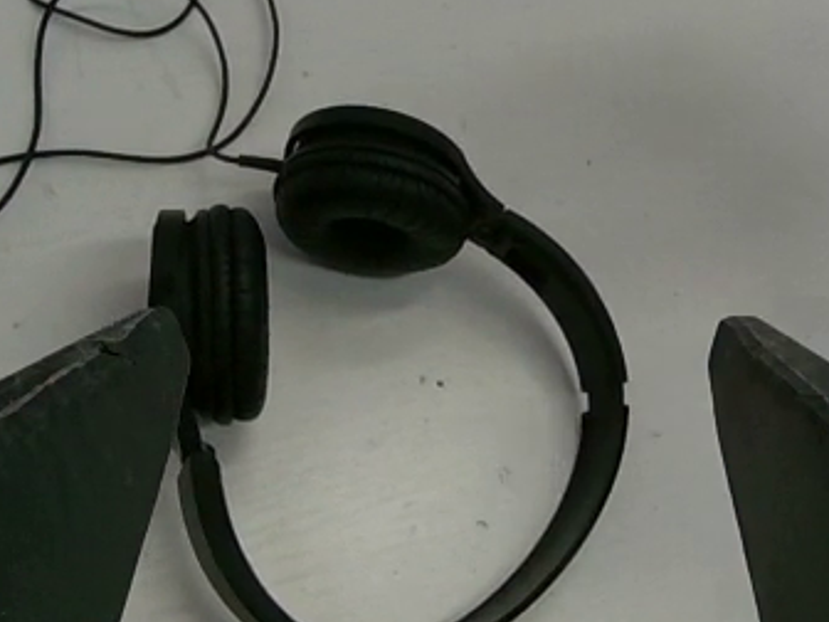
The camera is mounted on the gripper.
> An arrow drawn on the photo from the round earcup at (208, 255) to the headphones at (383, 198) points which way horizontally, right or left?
right
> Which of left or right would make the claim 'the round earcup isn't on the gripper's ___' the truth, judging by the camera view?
right
